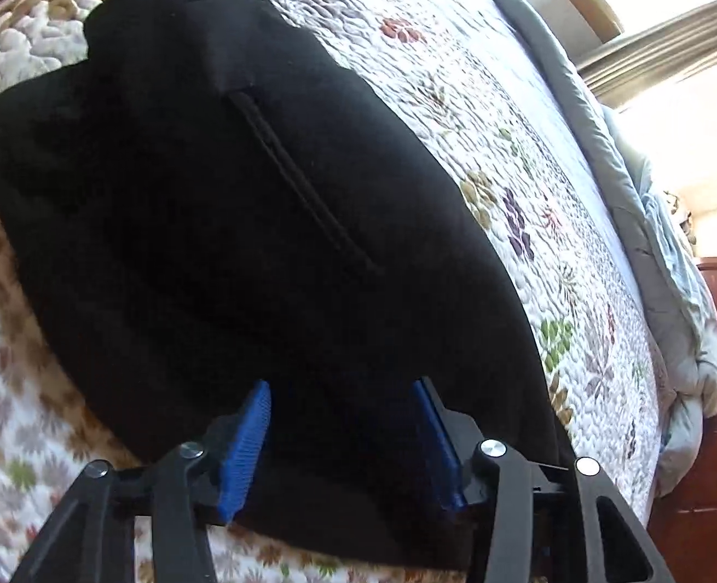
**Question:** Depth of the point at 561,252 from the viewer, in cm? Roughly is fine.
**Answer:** around 41 centimetres

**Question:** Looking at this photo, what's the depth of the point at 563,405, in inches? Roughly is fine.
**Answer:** around 12 inches

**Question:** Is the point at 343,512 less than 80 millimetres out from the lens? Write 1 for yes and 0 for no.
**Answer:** 0

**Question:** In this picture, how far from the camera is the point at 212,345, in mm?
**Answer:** around 128 millimetres

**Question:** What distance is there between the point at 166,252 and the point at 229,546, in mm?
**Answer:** around 133 millimetres

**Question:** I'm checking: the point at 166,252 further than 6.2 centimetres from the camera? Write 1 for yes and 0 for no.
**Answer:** 1

